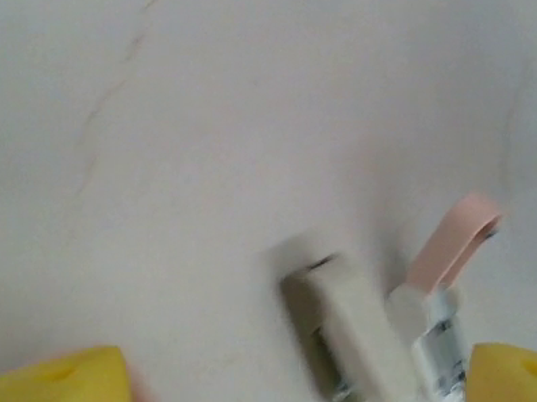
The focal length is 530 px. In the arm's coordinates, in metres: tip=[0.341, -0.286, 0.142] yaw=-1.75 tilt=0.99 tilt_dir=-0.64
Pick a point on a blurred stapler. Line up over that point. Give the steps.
Blurred stapler: pixel (361, 324)
Where the gripper would land: (105, 386)
Error right in the image ≈ 0.089 m
Error up in the image ≈ 0.023 m
Image right, in the arm's axes = (cos(yaw), sin(yaw)) = (cos(-1.75), sin(-1.75)) = (-0.178, -0.984)
Image up, in the arm's axes = (-sin(yaw), cos(yaw)) = (0.984, -0.178)
Move = error right × image right + error up × image up = 0.089 × (-0.178, -0.984) + 0.023 × (0.984, -0.178) = (0.007, -0.092) m
Goal = tip + move = (0.341, -0.286) + (0.007, -0.092) = (0.348, -0.378) m
Distance to move = √(0.007² + (-0.092)²) = 0.092 m
Already lined up (within 0.02 m)? 0.092 ≥ 0.02, so no
